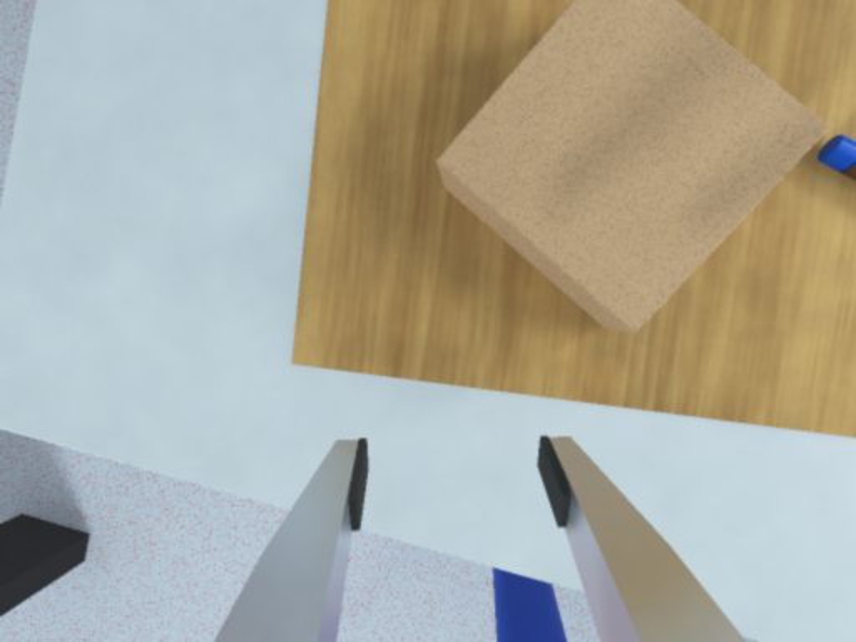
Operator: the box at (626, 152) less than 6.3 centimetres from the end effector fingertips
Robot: no
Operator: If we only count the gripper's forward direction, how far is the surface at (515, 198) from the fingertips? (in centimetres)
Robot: ~9.6 centimetres
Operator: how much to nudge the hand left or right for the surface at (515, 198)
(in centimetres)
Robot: 3.3 centimetres to the right
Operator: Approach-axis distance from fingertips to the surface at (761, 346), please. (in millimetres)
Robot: ~108 millimetres
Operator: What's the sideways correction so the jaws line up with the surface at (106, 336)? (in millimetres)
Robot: 202 millimetres to the left
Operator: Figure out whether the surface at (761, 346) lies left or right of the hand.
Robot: right
